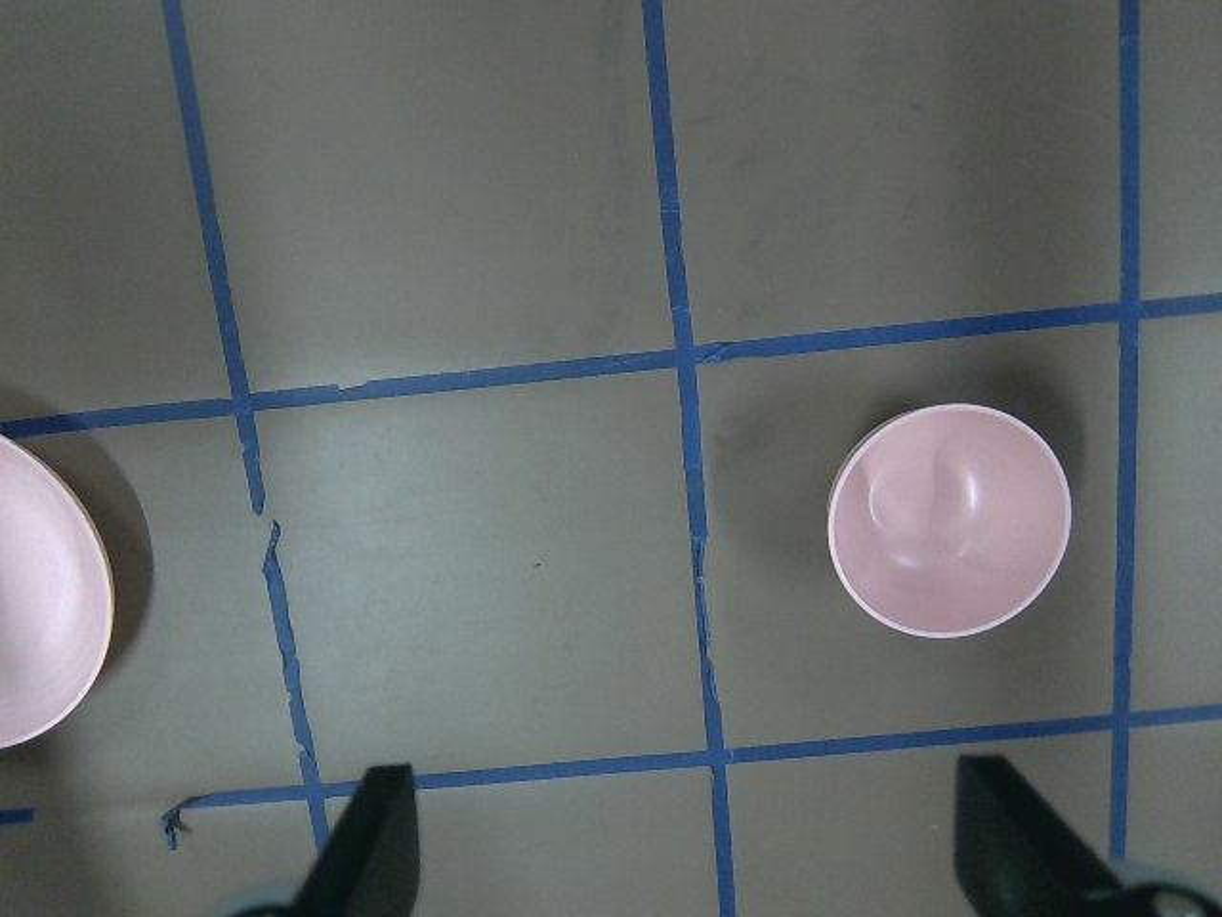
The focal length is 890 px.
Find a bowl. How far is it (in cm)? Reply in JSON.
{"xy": [948, 511], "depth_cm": 48.7}
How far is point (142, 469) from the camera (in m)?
0.493
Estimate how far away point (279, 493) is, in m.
0.496
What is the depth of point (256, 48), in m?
0.446
